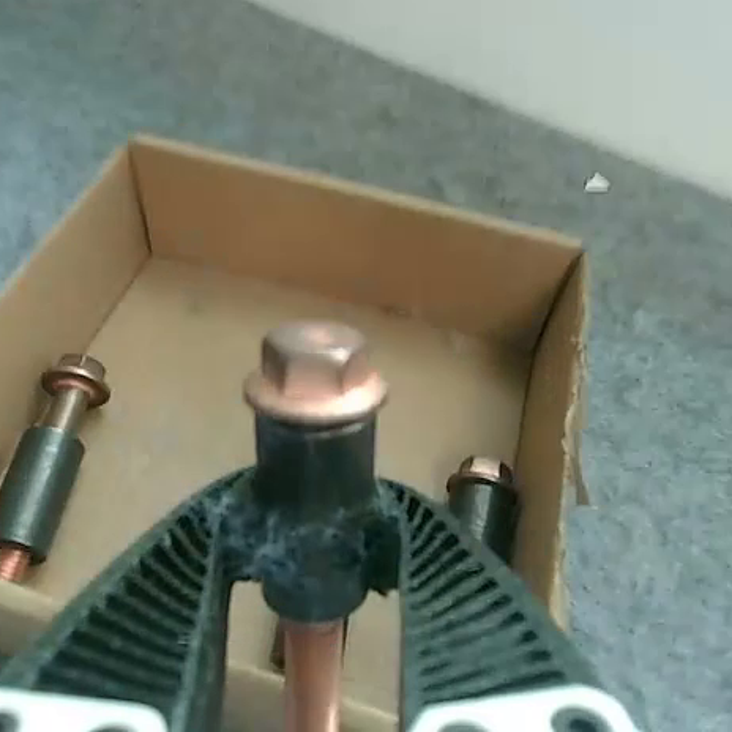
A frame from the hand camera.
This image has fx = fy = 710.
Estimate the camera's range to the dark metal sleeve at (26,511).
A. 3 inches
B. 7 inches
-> B
